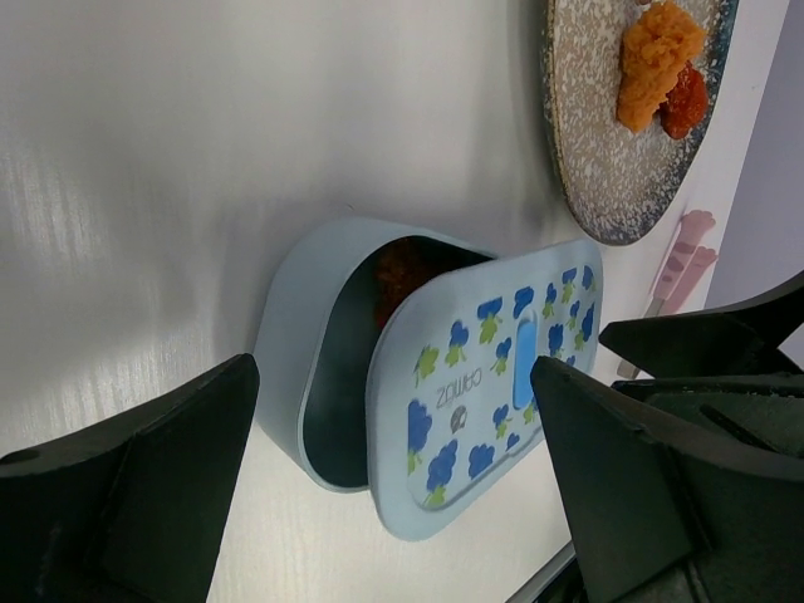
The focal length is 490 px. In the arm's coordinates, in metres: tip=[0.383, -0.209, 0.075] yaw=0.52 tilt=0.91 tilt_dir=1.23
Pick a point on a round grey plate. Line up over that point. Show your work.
Round grey plate: at (621, 176)
Spot straight below the gripper: (389, 365)
Gap right in the image ~ 0.267 m
Gap up in the image ~ 0.044 m
Image right, in the arm's axes = (cos(yaw), sin(yaw)) = (cos(0.52), sin(0.52)) = (0.868, 0.497)
Image up, in the arm's axes = (-sin(yaw), cos(yaw)) = (-0.497, 0.868)
Move = gap right * image right + gap up * image up = 0.267 * (0.868, 0.497) + 0.044 * (-0.497, 0.868) = (0.210, 0.171) m
Target = tip + move = (0.383, -0.209) + (0.210, 0.171) = (0.593, -0.038) m
Length of the move = sqrt(0.210**2 + 0.171**2) = 0.271 m
Lined up before moving (within 0.02 m)? 0.271 >= 0.02, so no
